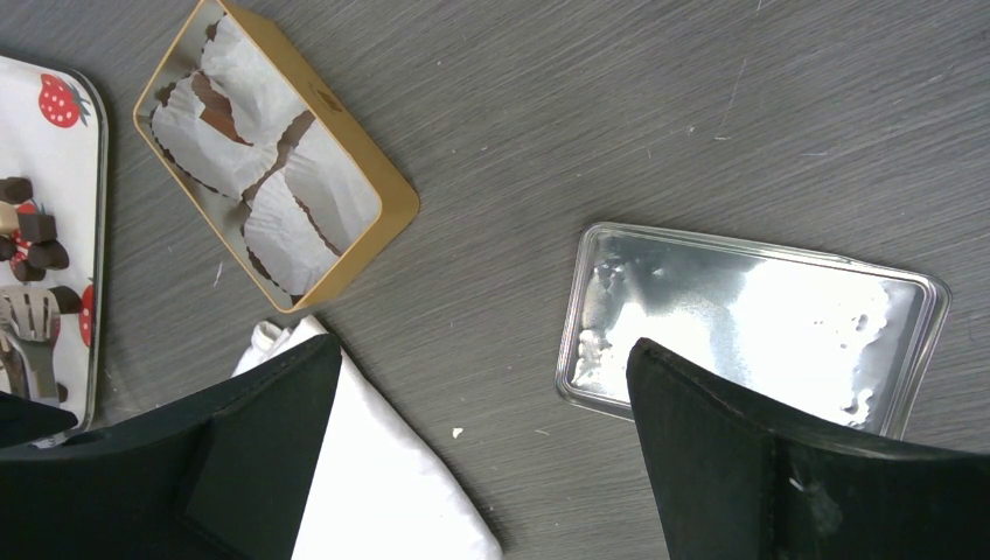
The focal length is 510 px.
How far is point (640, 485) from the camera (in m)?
0.338
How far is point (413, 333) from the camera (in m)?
0.374
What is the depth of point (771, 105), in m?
0.276
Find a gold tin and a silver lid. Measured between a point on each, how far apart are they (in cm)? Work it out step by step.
Gold tin: at (350, 254), depth: about 32.8 cm
Silver lid: at (746, 320), depth: about 29.9 cm
Gap across the image: about 24.6 cm
Depth gap = 32.8 - 29.9 = 2.9 cm
Total distance = sqrt(gap across the image^2 + depth gap^2) = sqrt(24.6^2 + 2.9^2) = 24.8 cm
